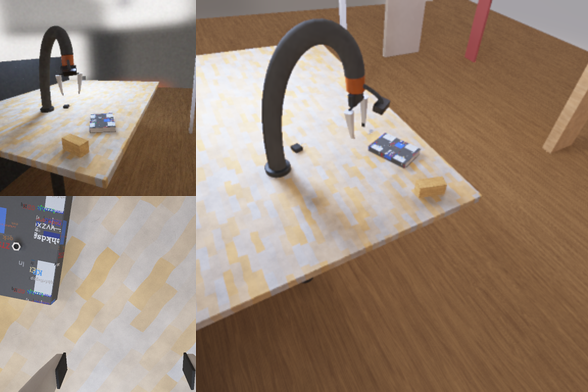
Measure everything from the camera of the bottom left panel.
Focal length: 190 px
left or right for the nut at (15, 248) left
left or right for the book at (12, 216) left
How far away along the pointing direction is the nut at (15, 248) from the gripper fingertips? 5 inches
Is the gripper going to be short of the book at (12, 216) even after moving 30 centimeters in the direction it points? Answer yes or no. no
